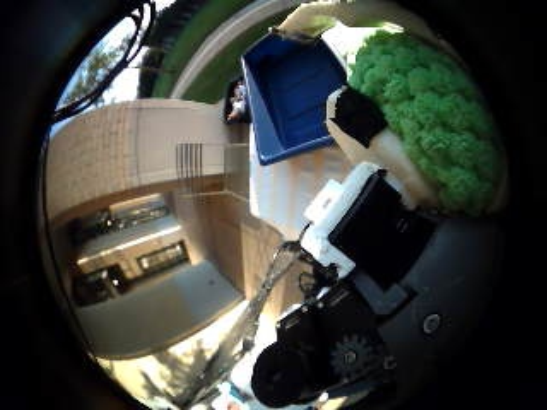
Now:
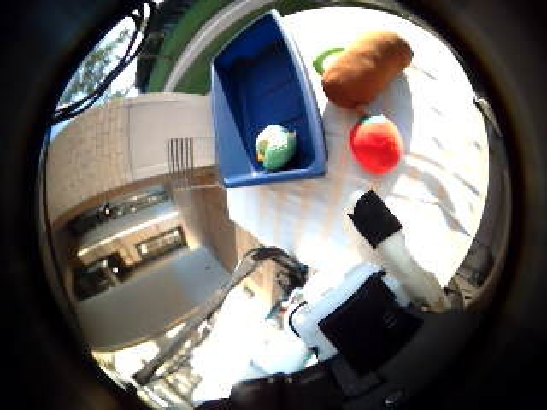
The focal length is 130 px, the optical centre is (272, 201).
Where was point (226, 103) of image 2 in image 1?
[258, 93]
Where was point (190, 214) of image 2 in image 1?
[193, 228]
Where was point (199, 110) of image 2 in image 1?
[208, 117]
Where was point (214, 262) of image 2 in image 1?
[218, 276]
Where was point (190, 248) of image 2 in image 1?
[192, 263]
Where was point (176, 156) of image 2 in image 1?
[185, 162]
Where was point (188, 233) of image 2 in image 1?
[191, 247]
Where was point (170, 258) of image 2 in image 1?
[171, 273]
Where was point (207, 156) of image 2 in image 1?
[216, 164]
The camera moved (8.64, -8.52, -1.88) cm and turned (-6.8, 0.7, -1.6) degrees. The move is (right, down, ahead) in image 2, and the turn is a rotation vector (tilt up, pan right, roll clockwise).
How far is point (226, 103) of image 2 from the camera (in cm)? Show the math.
In image 1: (258, 93)
Lens distortion: too large to triangulate
Depth by eye ≈ 27.9 cm
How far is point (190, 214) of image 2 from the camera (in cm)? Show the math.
In image 1: (193, 228)
Lens distortion: too large to triangulate
Depth by eye ≈ 350.6 cm
